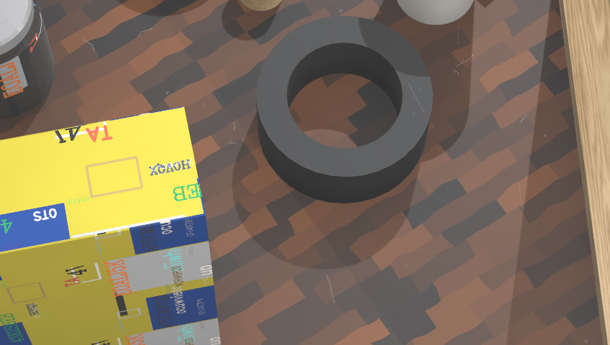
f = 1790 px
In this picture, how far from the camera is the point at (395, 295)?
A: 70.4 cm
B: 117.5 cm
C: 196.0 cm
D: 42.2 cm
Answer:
B: 117.5 cm
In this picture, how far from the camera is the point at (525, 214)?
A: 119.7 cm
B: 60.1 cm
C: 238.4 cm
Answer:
A: 119.7 cm
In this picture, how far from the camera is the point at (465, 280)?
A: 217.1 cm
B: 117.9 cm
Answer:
B: 117.9 cm
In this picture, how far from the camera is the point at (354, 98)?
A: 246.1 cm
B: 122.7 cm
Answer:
B: 122.7 cm
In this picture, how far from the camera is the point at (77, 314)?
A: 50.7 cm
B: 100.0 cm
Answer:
B: 100.0 cm
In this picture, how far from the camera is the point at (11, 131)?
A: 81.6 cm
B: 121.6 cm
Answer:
B: 121.6 cm
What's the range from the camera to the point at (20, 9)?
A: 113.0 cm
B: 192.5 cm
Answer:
A: 113.0 cm
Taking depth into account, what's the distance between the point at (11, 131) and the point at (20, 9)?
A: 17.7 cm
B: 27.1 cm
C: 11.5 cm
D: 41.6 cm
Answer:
C: 11.5 cm
